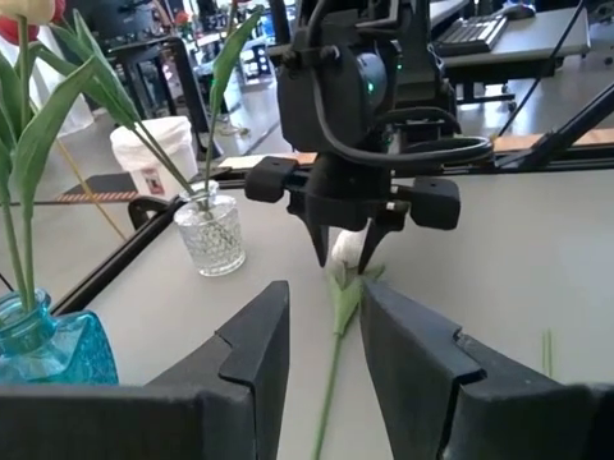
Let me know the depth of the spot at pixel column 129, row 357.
About 38.0 cm.

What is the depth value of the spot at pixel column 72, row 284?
Approximately 217.8 cm.

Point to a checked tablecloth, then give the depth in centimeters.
This image doesn't seem to have a checked tablecloth in it.

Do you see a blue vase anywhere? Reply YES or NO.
YES

